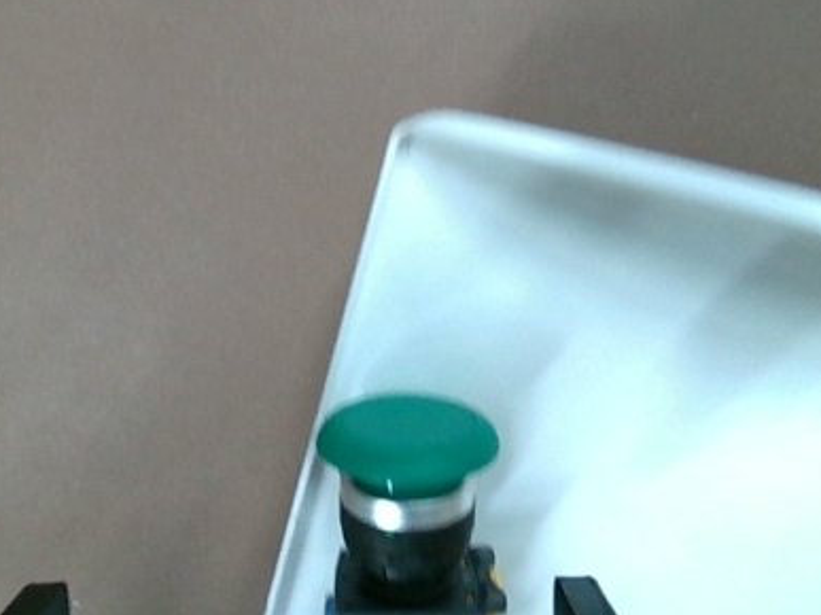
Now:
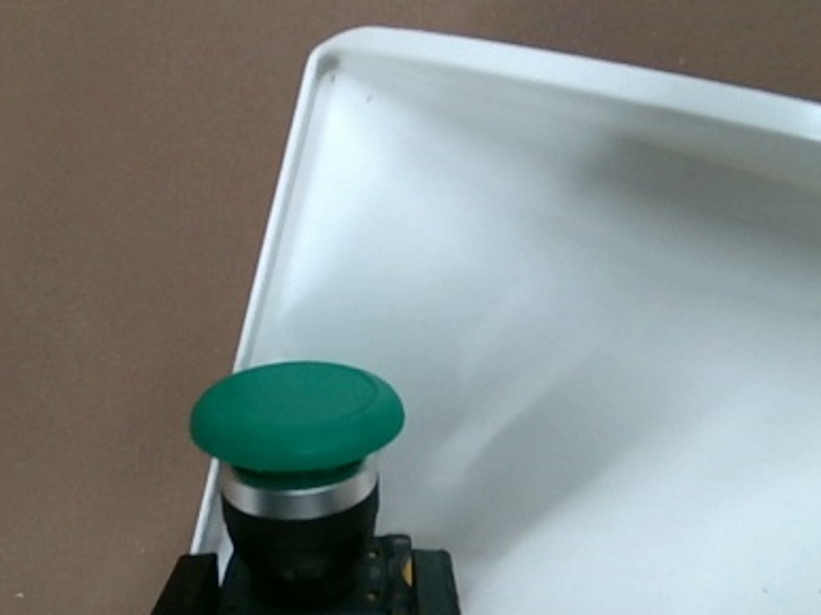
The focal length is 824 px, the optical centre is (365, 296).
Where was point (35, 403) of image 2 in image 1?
[93, 423]
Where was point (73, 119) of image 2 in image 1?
[136, 162]
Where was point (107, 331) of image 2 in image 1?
[162, 357]
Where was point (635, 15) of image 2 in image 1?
[652, 76]
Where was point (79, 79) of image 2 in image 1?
[143, 125]
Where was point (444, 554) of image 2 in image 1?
on the gripper
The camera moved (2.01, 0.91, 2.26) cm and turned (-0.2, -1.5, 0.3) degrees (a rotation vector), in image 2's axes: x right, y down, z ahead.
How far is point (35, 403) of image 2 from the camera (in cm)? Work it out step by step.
Match in image 1: (93, 423)
Lens distortion: small
Corrected for the turn = (93, 423) rotated by (0.2, 1.5, -0.3) degrees = (118, 420)
Parallax in x = 118 - 35 = 83 px
Pixels from centre = 118 - 365 = -247 px
Depth = (focal length × move right - pixels from centre × move ahead) / parallax = (824 × 2.01 - (-247) × 2.26) / 83 = (1656.24 - (-558.22)) / 83 = 2214.46 / 83 = 26.7 cm
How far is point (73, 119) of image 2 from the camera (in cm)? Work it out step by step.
Match in image 1: (136, 162)
Lens distortion: small
Corrected for the turn = (136, 162) rotated by (0.2, 1.5, -0.3) degrees = (158, 161)
Parallax in x = 158 - 73 = 85 px
Pixels from centre = 158 - 365 = -207 px
Depth = (focal length × move right - pixels from centre × move ahead) / parallax = (824 × 2.01 - (-207) × 2.26) / 85 = (1656.24 - (-467.82)) / 85 = 2124.06 / 85 = 25.0 cm
